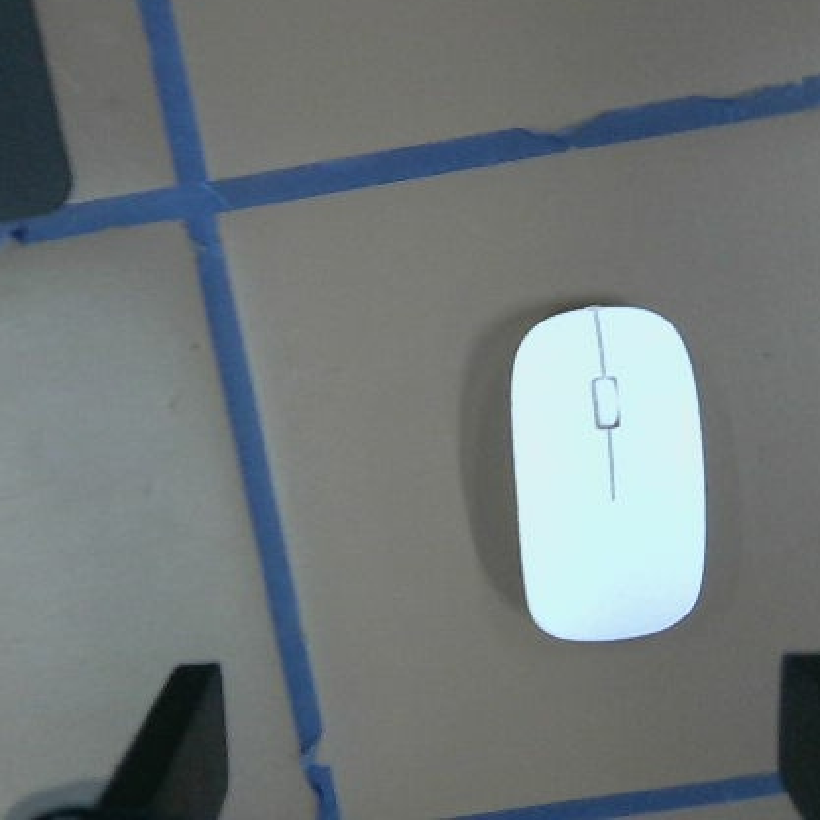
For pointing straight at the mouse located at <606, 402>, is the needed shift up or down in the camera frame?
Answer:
Up
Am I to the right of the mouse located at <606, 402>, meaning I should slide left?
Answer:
No
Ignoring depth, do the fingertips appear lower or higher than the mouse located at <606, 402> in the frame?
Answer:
Lower
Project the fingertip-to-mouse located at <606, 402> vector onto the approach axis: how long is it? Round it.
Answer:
0.13 m
